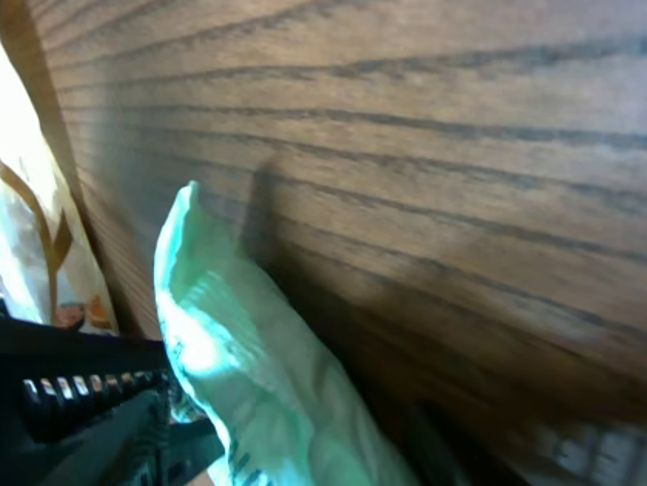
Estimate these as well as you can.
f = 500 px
**I want to know how far the point at (476, 193) is from the camera. Measure in cm. Leave out the unit.**
7.1

**Which of the point at (270, 136) and the point at (572, 47) is at the front, depth-wise?**
point at (572, 47)

**Figure out whether the point at (476, 28) or the point at (518, 451) is nearer the camera.**
point at (476, 28)

**Between the point at (270, 136) and the point at (572, 47), what's the distance in cm? Leave out the unit.**
6.0

**Between the point at (456, 440) and the point at (344, 236), which is nearer the lens?**
point at (456, 440)

